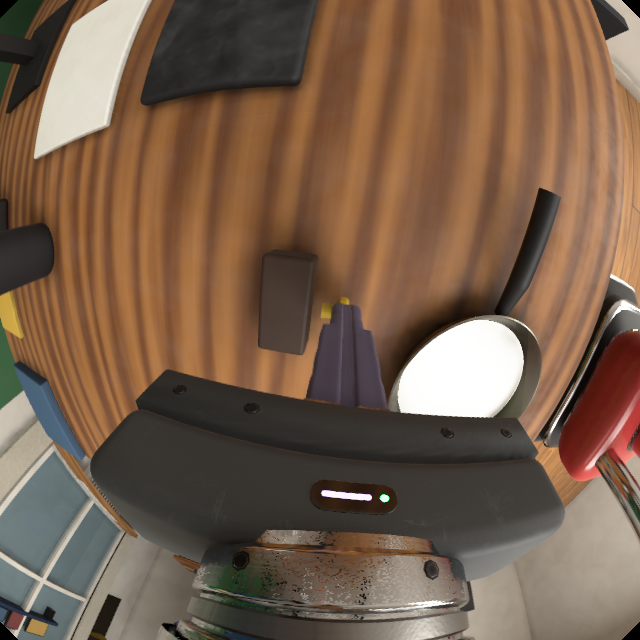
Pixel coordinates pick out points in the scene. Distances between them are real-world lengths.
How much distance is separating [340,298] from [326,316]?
0.063ft

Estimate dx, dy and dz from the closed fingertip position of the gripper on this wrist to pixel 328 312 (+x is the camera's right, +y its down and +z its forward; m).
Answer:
(-0.012, -0.005, 0.014)

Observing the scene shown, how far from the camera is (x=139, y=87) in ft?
0.557

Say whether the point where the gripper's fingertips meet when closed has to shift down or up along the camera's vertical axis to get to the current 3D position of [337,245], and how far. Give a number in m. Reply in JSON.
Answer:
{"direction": "up", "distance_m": 0.065}

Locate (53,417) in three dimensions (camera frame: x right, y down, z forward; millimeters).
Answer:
(-680, 249, 396)

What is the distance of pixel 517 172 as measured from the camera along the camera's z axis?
17.9 cm

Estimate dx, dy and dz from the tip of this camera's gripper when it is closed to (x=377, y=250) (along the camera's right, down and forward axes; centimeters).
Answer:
(3.2, -6.1, 2.0)

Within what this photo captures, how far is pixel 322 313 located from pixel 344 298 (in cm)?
2.2

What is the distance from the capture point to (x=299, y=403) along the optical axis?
76 millimetres

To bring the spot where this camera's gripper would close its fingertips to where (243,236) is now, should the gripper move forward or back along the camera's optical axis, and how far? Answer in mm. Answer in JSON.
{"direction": "forward", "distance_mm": 26}

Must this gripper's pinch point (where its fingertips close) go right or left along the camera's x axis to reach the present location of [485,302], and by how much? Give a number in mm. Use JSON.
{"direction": "right", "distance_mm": 149}

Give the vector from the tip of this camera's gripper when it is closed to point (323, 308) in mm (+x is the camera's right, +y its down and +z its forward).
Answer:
(-17, -8, 14)

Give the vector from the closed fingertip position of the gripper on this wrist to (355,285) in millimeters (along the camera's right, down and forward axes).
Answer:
(13, -30, 34)

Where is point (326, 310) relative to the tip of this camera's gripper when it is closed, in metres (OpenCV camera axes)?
(-0.014, -0.007, 0.014)

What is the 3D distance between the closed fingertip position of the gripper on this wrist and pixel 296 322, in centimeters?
4.3

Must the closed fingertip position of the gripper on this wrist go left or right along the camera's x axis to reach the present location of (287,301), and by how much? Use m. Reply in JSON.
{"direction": "left", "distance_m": 0.046}

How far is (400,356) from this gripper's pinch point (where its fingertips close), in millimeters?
94

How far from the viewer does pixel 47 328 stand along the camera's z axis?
1.046 feet

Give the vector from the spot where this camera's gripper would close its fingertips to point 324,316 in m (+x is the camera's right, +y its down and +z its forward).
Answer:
(-0.016, -0.002, 0.017)
